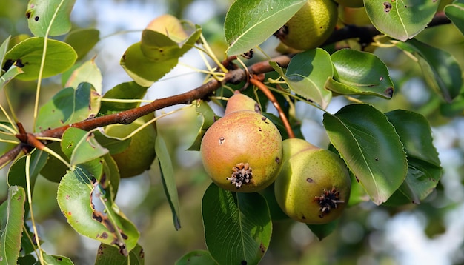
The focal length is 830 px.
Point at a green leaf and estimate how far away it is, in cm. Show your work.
Pixel: (368, 149)
Endpoints: (343, 107), (394, 191)
Span in the image = √((394 − 343)² + (191 − 107)²) = 98 px
Actual span ≈ 6.4 cm
Depth = focal length × actual span ÷ span in the image = 830 × 6.4 ÷ 98 = 54.2 cm
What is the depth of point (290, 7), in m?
0.55
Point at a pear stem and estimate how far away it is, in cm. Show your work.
Pixel: (273, 103)
Endpoints: (253, 75), (294, 137)
Span in the image = √((294 − 253)² + (137 − 75)²) = 74 px
Actual span ≈ 5.6 cm
Depth = focal length × actual span ÷ span in the image = 830 × 5.6 ÷ 74 = 62.8 cm
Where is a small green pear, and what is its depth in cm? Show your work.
Pixel: (311, 183)
Endpoints: (293, 138), (327, 222)
Span in the image = √((327 − 293)² + (222 − 138)²) = 91 px
Actual span ≈ 6.2 cm
Depth = focal length × actual span ÷ span in the image = 830 × 6.2 ÷ 91 = 56.5 cm
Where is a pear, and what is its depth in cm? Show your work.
Pixel: (242, 149)
Endpoints: (241, 94), (242, 192)
Span in the image = √((242 − 241)² + (192 − 94)²) = 98 px
Actual span ≈ 6.3 cm
Depth = focal length × actual span ÷ span in the image = 830 × 6.3 ÷ 98 = 53.4 cm
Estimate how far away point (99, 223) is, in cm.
53.8
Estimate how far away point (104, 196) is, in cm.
56.9
